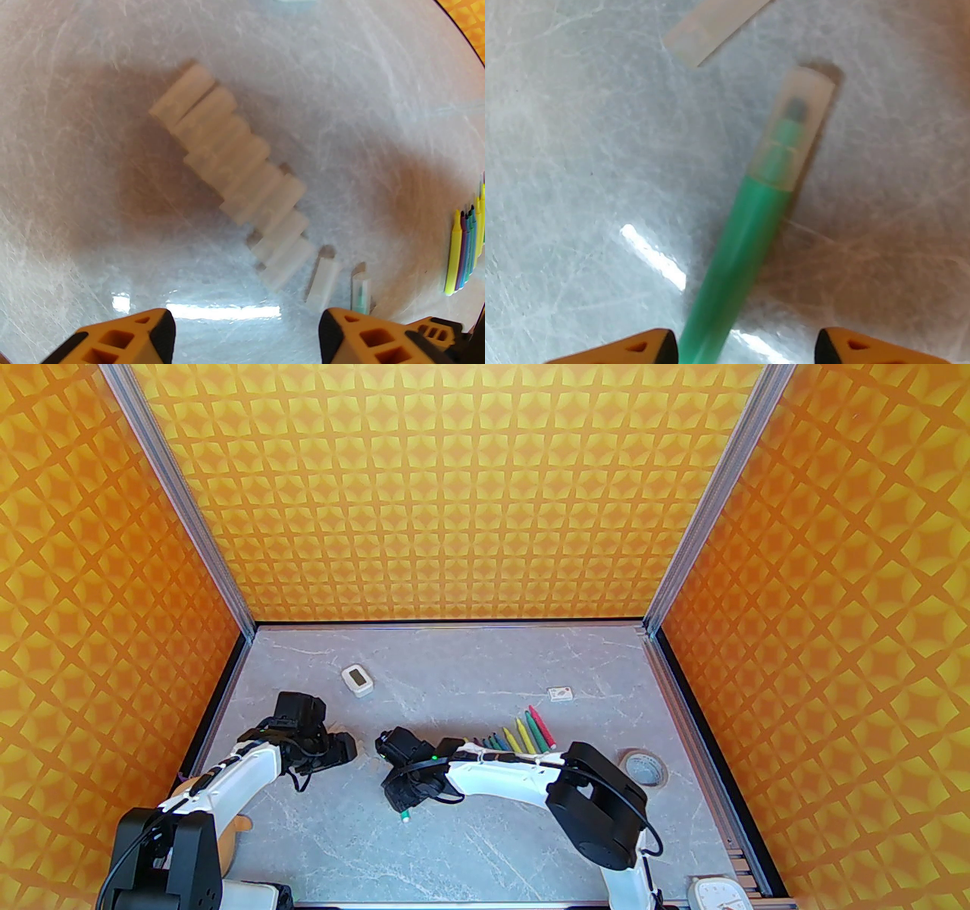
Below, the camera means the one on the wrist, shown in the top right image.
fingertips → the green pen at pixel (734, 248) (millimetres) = 27
